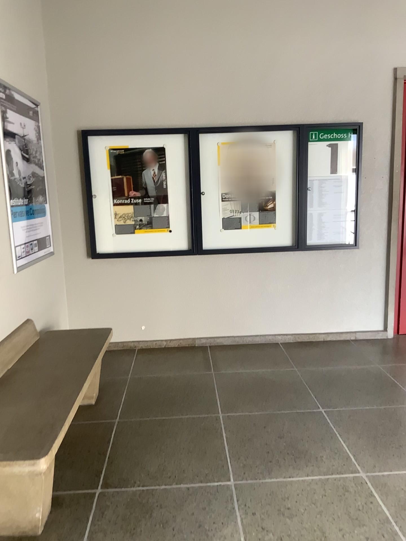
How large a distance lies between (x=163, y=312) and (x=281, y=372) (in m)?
1.27

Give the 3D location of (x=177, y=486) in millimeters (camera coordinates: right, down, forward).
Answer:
(-132, 1094, 2275)

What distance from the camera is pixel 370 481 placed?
227 cm

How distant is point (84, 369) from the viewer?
2.57 meters

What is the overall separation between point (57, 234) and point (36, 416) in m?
2.11

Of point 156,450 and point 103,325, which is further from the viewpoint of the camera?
point 103,325

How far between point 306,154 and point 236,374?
204cm

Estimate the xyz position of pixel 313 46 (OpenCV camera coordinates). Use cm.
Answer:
(95, -193, 391)

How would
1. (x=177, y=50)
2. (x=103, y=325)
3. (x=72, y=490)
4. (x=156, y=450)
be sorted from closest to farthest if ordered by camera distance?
(x=72, y=490) → (x=156, y=450) → (x=177, y=50) → (x=103, y=325)

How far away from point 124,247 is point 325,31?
2.58 meters

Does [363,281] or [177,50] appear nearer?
[177,50]

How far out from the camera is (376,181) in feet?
13.6

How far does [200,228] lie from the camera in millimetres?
4141

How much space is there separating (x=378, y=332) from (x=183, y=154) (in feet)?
8.24

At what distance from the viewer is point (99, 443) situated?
2.65 m

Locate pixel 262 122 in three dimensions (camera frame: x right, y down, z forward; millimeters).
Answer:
(517, -1298, 4004)

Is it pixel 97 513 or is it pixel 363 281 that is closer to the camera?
pixel 97 513

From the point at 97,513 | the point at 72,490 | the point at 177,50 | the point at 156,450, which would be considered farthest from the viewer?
the point at 177,50

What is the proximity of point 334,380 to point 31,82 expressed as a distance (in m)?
3.25

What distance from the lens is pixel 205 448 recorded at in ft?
8.52

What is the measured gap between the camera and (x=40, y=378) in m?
2.51

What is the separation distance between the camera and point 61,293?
3.98 meters

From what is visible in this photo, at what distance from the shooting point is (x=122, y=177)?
13.2 ft
